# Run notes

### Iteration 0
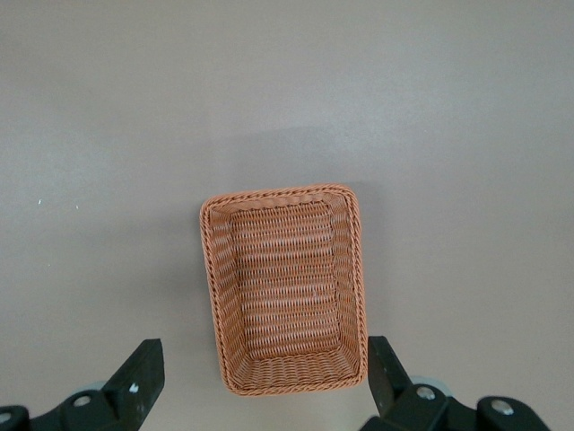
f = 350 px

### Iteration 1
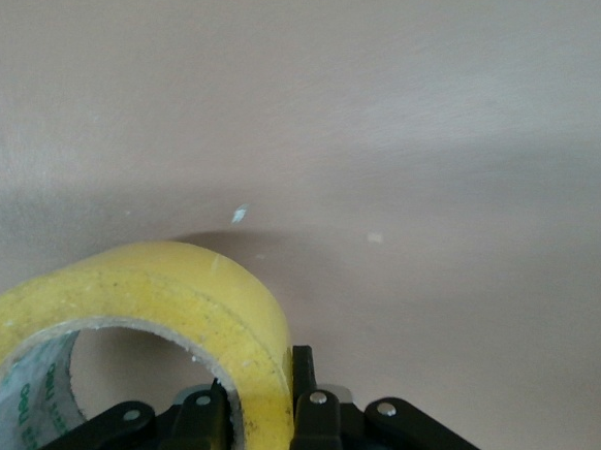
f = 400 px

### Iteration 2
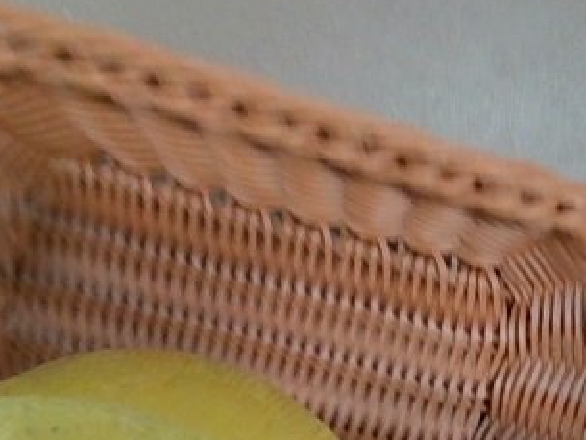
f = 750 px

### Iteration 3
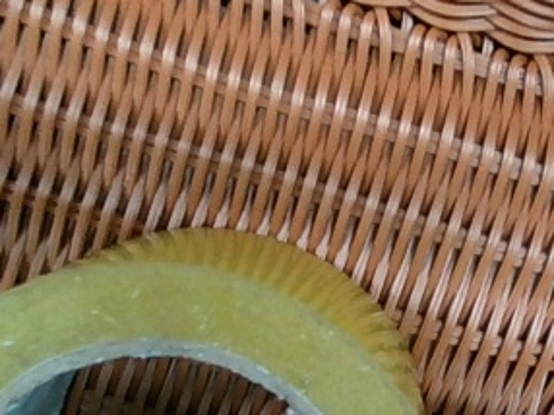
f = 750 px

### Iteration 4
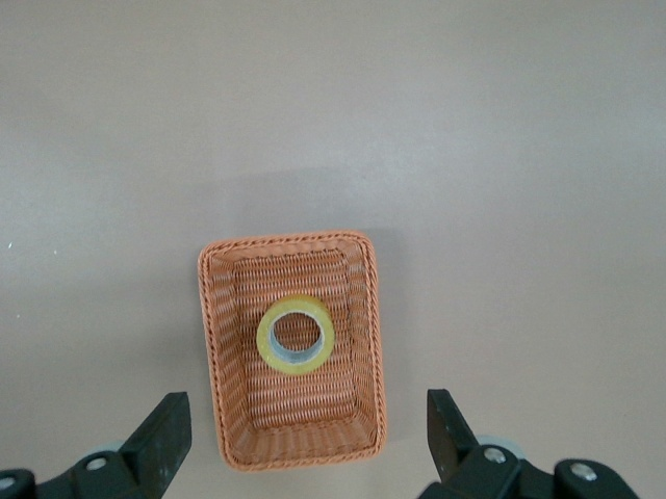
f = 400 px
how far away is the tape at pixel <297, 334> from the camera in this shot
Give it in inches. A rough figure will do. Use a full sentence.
The tape at pixel <297, 334> lies at roughly 24 inches from the camera.
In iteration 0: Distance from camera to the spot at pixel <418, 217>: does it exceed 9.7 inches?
yes
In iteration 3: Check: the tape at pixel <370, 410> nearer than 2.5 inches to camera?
no
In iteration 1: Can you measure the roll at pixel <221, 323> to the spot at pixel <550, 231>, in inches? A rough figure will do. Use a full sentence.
The straight-line distance between the roll at pixel <221, 323> and the spot at pixel <550, 231> is 7 inches.
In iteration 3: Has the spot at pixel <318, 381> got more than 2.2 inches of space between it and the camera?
yes
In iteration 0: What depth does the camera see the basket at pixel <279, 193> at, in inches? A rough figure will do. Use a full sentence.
The camera is separated from the basket at pixel <279, 193> by 21 inches.
